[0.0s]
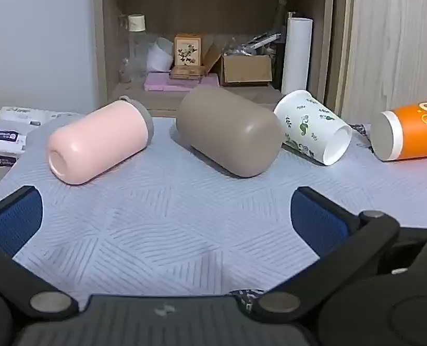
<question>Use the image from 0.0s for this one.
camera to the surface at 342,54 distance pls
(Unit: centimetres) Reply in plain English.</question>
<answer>Estimated at 70.8cm.</answer>
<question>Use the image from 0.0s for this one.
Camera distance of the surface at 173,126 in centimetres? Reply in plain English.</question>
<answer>About 49.5cm from the camera.</answer>
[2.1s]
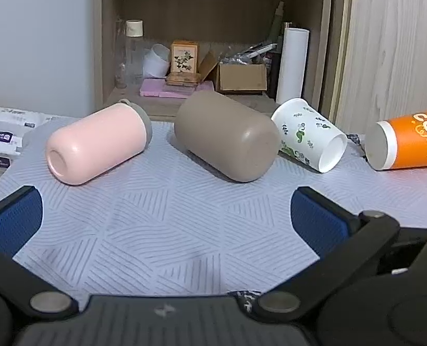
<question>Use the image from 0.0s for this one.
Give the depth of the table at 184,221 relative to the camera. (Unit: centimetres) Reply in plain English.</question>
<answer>Close to 33.5cm.</answer>
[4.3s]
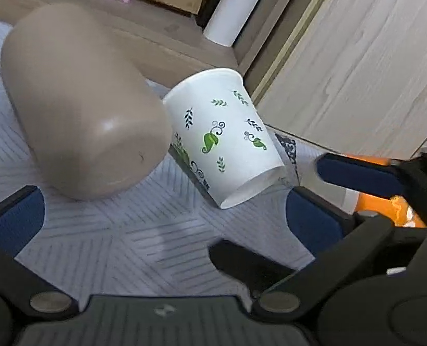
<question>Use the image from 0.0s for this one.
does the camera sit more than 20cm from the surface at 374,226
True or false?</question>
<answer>false</answer>
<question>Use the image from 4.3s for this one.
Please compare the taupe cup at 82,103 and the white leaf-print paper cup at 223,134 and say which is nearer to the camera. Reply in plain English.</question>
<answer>I'd say the taupe cup.</answer>
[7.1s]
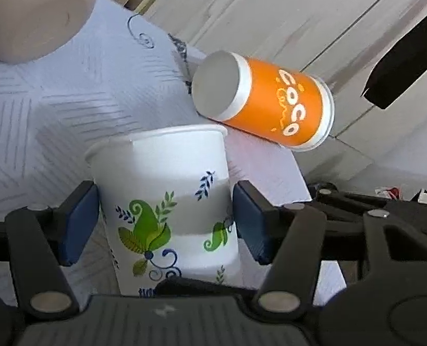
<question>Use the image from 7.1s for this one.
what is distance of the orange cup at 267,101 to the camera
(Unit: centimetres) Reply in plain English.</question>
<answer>It's about 31.8cm away.</answer>
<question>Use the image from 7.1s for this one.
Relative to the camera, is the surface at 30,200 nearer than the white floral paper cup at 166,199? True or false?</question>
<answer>false</answer>
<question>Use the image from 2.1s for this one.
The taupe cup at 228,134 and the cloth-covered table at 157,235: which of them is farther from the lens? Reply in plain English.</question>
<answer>That would be the taupe cup.</answer>
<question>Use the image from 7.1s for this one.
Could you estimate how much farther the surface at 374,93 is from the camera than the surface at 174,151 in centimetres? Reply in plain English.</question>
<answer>About 65.4cm further away.</answer>
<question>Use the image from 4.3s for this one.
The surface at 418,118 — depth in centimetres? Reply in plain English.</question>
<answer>Looks like 66.2cm.</answer>
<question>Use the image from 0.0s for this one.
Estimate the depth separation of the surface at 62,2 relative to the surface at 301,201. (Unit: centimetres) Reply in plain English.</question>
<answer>83.9cm farther.</answer>
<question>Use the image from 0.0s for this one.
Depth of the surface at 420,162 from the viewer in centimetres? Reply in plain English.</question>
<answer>I'd estimate 43.7cm.</answer>
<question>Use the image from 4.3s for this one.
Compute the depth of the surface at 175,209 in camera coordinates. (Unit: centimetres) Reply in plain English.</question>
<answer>Somewhere near 24.2cm.</answer>
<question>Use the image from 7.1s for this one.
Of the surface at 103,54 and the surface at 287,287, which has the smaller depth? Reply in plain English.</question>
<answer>I'd say the surface at 287,287.</answer>
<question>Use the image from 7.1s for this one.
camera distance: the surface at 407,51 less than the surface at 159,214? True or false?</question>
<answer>false</answer>
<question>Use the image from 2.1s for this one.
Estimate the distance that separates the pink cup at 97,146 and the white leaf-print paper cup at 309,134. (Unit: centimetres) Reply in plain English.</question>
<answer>That's roughly 22.7cm.</answer>
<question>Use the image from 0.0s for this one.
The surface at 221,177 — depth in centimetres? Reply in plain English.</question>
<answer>Looks like 39.9cm.</answer>
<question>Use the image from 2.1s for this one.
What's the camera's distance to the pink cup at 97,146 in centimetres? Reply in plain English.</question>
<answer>The depth is 36.2cm.</answer>
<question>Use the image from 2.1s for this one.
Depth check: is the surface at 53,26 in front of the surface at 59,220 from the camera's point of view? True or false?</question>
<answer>false</answer>
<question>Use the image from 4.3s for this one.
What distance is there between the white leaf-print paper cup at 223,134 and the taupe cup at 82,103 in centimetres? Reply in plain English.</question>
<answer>9.6cm or so.</answer>
